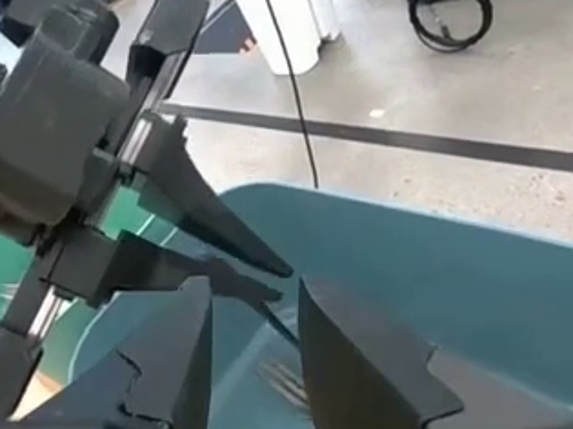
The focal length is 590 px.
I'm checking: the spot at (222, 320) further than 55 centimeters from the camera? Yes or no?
No
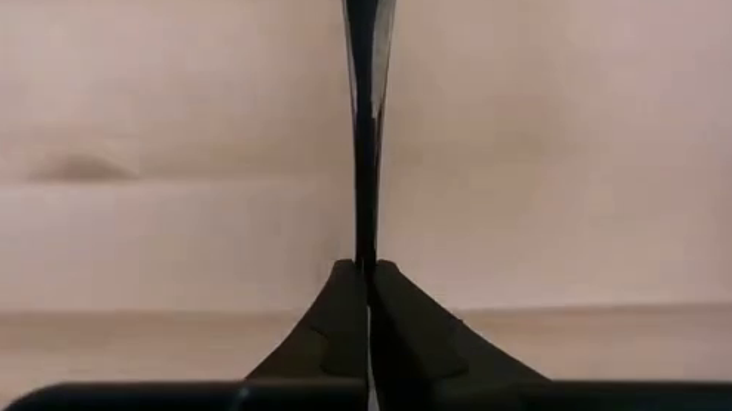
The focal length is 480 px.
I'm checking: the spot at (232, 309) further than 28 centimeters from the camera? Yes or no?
No
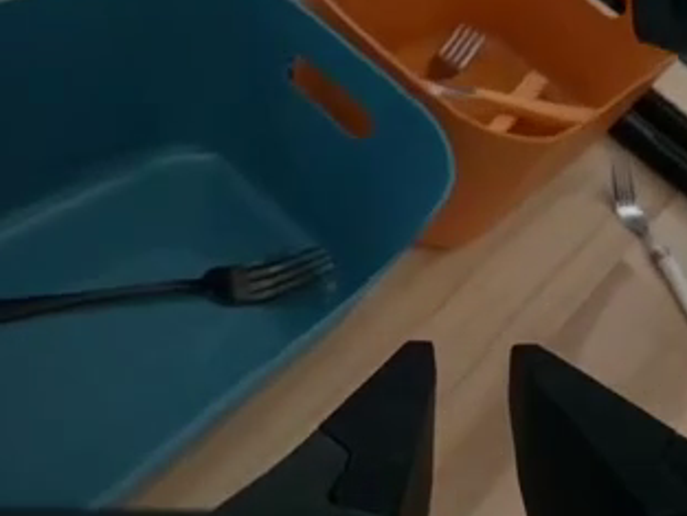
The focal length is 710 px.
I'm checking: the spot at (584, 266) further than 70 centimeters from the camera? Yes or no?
No
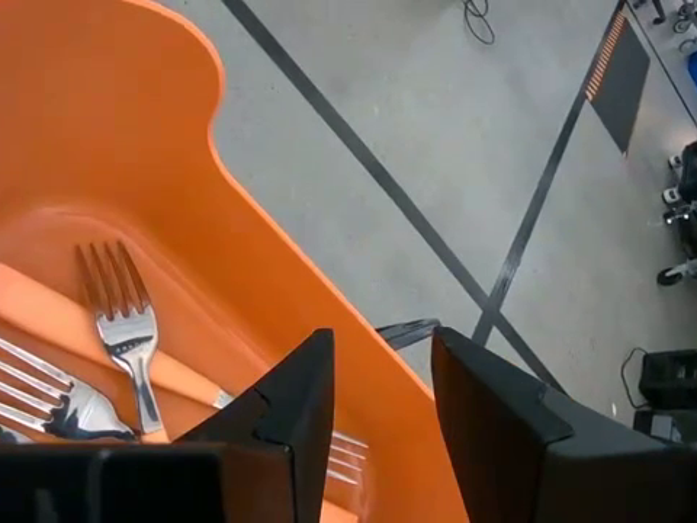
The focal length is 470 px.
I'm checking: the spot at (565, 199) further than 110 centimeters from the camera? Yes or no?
Yes
